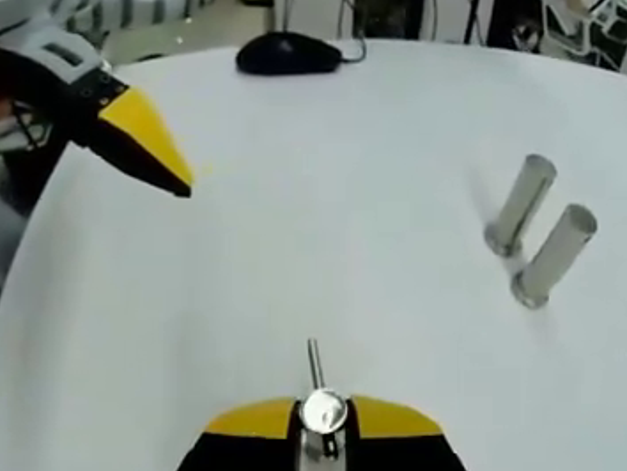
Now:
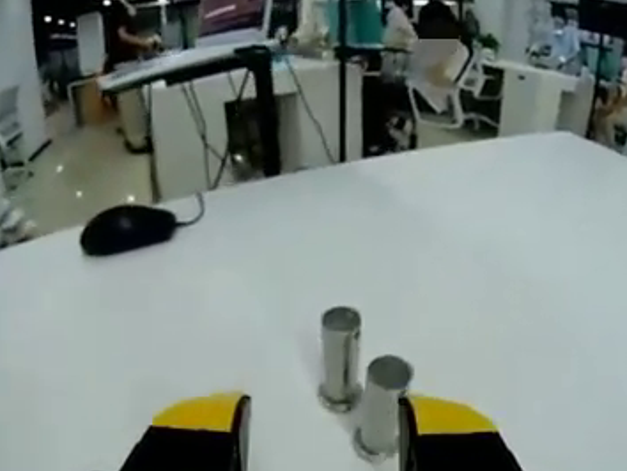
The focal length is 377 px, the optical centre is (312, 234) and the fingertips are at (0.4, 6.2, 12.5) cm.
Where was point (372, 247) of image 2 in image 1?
[527, 128]
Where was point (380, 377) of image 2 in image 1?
[575, 218]
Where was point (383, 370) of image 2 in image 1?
[576, 214]
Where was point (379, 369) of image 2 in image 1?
[576, 211]
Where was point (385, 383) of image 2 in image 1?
[579, 224]
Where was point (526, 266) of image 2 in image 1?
out of view
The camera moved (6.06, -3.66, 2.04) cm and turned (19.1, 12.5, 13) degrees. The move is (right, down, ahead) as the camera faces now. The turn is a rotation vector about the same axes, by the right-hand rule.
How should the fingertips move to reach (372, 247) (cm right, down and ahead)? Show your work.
Same point in image 1: (527, 128)
Lens distortion: too large to triangulate
Estimated depth ≈ 34.7 cm
Right of the camera = (x − centre x) × depth / focal length = (372 − 312) × 34.7 / 377 = 5.5 cm
Down from the camera = (y − centre y) × depth / focal length = (247 − 234) × 34.7 / 377 = 1.2 cm
From the fingertips = (right, down, depth) − fingertips = (5.5, 1.2, 34.7) − (0.4, 6.2, 12.5) = (5.1, -5.0, 22.2) cm
Between the fingers? no
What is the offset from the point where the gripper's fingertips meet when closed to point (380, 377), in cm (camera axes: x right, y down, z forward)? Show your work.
Same point in image 1: (575, 218)
Lens distortion: too large to triangulate
Estimated depth ≈ 14.4 cm
Right of the camera ≈ 2.8 cm
Down from the camera ≈ 5.8 cm
From the fingertips = (right, down, depth) − fingertips = (2.8, 5.8, 14.4) − (0.4, 6.2, 12.5) = (2.4, -0.4, 1.9) cm
Between the fingers? no
